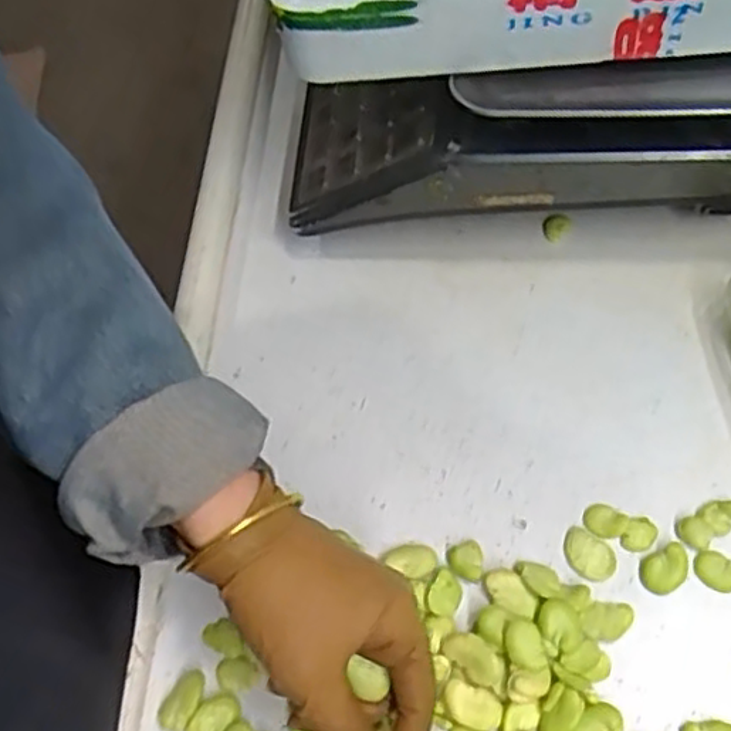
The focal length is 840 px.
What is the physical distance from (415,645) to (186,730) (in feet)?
0.490

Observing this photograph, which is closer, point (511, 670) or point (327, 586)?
point (327, 586)

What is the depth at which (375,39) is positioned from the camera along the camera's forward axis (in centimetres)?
42.8

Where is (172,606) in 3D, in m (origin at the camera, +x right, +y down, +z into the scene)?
(-0.101, 0.130, 0.478)

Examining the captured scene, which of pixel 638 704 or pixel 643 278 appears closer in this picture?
pixel 638 704

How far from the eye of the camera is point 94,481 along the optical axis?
365 mm

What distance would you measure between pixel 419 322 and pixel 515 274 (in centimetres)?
7.1

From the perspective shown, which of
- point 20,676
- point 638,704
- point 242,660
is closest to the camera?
point 20,676

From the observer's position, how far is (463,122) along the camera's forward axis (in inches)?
18.37

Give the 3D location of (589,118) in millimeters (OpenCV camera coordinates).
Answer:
(121, -132, 436)

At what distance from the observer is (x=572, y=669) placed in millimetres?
418

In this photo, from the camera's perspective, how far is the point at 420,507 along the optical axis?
48.1 cm

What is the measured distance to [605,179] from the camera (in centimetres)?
48.0

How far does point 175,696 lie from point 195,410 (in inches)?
6.73

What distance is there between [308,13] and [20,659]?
12.02 inches

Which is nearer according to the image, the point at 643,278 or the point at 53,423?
the point at 53,423

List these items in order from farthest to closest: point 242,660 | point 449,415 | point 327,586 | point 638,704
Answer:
point 449,415 → point 242,660 → point 638,704 → point 327,586

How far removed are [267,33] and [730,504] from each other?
476 mm

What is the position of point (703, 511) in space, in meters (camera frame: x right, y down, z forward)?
(0.187, 0.081, 0.445)

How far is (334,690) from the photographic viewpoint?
13.99 inches

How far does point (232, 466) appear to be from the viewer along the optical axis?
362mm

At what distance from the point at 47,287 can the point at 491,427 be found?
24.9 centimetres

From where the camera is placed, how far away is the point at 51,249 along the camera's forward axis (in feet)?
1.258
